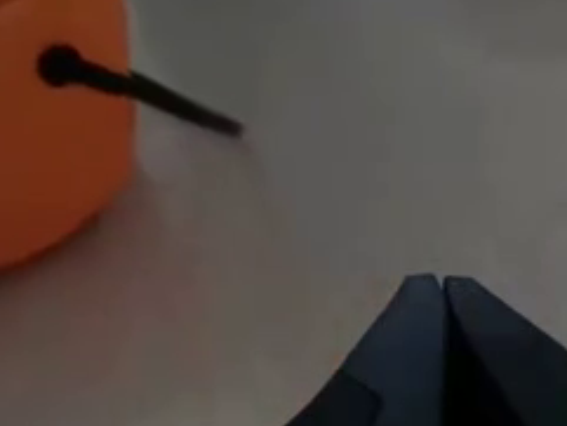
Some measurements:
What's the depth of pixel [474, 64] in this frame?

0.450 m

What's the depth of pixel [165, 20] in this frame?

0.500 m

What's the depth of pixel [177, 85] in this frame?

0.451 m

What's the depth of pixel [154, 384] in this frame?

0.314 m

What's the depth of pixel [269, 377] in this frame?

0.312 m

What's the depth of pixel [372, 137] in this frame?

0.409 m

